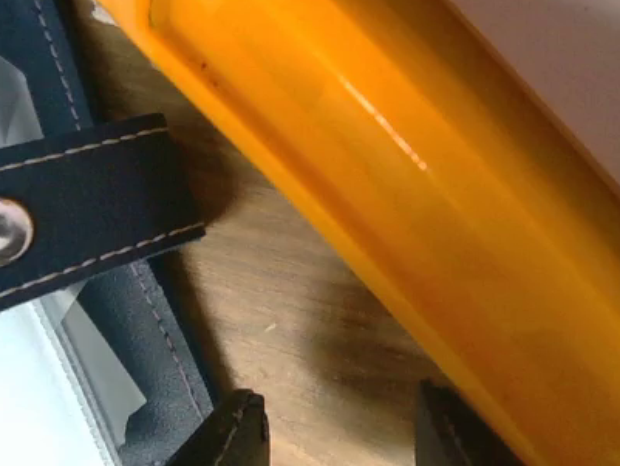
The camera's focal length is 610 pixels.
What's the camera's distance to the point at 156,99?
About 0.111 m.

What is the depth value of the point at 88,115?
About 0.106 m.

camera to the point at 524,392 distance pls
About 0.066 m.

